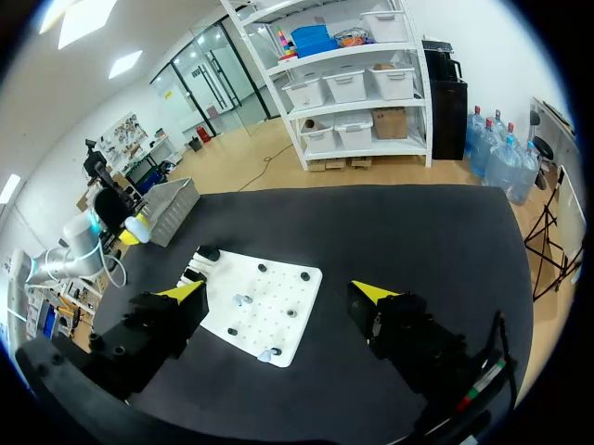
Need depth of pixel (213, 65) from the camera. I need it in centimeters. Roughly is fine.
221 centimeters

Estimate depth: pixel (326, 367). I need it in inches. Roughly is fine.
7 inches

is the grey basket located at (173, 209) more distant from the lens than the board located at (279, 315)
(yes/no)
yes

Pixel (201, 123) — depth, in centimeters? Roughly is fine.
381 centimeters

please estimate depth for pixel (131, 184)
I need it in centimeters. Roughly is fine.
259 centimeters

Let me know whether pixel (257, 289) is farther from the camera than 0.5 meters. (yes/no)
no

